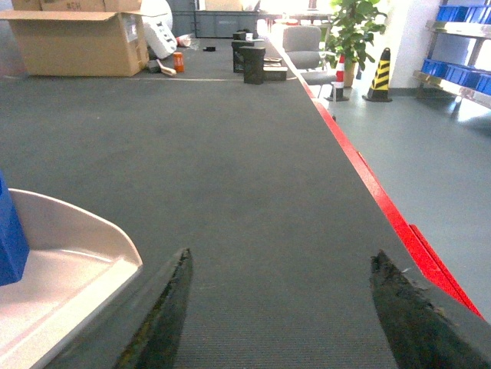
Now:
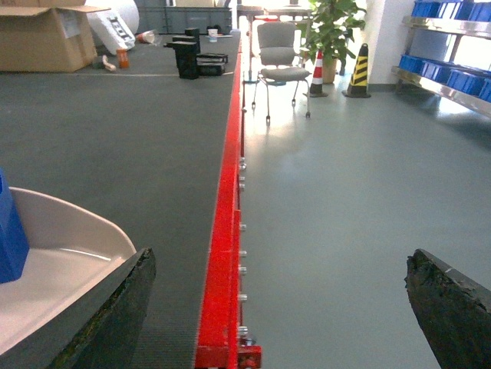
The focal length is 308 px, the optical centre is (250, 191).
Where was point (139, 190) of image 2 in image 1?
[292, 202]
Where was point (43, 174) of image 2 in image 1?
[179, 184]
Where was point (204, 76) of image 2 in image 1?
[268, 81]
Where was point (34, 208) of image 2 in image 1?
moved
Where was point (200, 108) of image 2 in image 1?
[289, 114]
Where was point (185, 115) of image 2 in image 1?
[279, 122]
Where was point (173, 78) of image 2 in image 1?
[238, 82]
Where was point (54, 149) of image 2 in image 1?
[171, 157]
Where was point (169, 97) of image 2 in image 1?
[250, 103]
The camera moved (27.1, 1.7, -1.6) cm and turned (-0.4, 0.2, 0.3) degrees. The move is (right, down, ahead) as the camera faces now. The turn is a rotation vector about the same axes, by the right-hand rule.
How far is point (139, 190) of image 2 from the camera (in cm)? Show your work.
Same point in image 1: (292, 202)
Lens distortion: small
With the camera's turn undone = (292, 202) rotated by (0.4, -0.2, -0.3) degrees = (291, 200)
Shift in x = 291 - 139 = 152 px
Pixels from centre = 291 - 250 = 41 px
Depth = (focal length * move right - pixels from centre * move ahead) / shift = (308 * 27.1 - 41 * (-1.6)) / 152 = (8346.8 - (-65.6)) / 152 = 8412.4 / 152 = 55.3 cm
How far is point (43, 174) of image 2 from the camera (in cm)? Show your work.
Same point in image 1: (179, 184)
Lens distortion: small
With the camera's turn undone = (179, 184) rotated by (0.4, -0.2, -0.3) degrees = (178, 182)
Shift in x = 178 - 43 = 135 px
Pixels from centre = 178 - 250 = -72 px
Depth = (focal length * move right - pixels from centre * move ahead) / shift = (308 * 27.1 - (-72) * (-1.6)) / 135 = (8346.8 - 115.2) / 135 = 8231.6 / 135 = 61.0 cm
